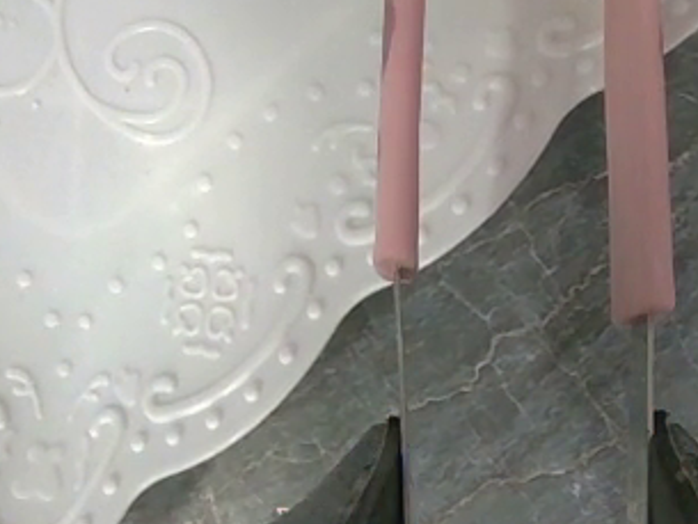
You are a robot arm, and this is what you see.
For this image, is the point at (383, 520) less than 8 inches away from the camera? -> yes
What depth would a depth sensor at the camera report for the point at (353, 129) in inches? Just the number. -> 7.9
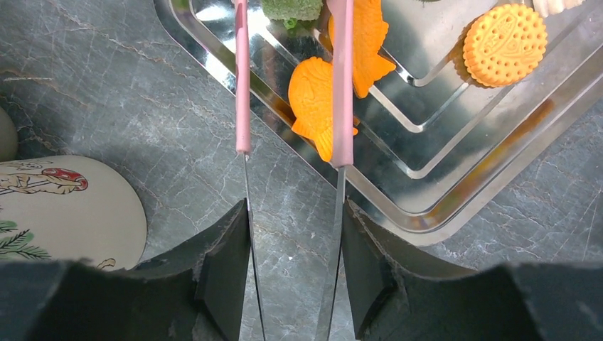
For this image, is the point at (131, 31) less than 4 inches away from the camera? -> no
What depth would a depth sensor at the camera report for the point at (140, 138) in inches? Just the number. -> 8.4
